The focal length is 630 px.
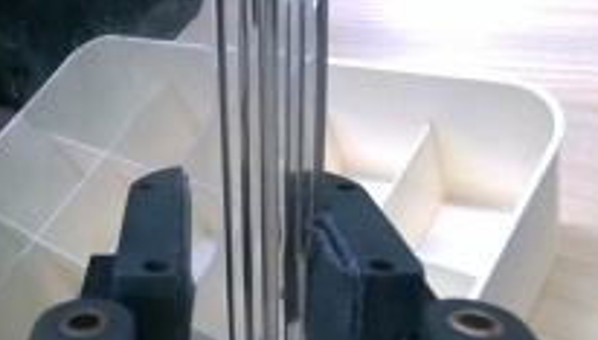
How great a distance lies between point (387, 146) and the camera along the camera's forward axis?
1.015 ft

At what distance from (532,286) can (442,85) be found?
0.275 ft

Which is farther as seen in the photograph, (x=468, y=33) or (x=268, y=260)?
(x=468, y=33)

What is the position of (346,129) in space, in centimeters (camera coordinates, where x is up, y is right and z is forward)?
(2.0, 2.2, 31.6)

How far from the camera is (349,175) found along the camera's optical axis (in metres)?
0.342

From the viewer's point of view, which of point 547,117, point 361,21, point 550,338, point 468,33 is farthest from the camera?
point 361,21

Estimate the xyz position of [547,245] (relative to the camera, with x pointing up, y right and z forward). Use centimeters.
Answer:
(-2.9, 9.2, 25.8)

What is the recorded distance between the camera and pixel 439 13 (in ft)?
1.340

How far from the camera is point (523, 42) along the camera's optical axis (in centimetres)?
36.9

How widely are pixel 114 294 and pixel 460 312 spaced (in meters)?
0.040

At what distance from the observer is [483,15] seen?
0.392m

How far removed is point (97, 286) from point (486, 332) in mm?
49

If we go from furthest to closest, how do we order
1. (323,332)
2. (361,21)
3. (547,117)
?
1. (361,21)
2. (547,117)
3. (323,332)

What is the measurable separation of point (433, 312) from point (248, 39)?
4.1cm

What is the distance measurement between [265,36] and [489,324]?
0.044 m

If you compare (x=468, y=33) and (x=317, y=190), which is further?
(x=468, y=33)

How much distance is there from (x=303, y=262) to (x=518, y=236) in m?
0.144

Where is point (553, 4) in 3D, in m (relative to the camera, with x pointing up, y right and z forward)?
(0.091, 0.137, 0.379)

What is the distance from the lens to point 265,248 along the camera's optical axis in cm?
9.1

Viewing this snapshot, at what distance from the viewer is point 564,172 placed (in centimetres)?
30.8

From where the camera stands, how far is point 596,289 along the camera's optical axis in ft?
0.882

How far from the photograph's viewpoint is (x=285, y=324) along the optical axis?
9.2cm

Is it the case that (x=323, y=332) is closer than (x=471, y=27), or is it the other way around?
(x=323, y=332)
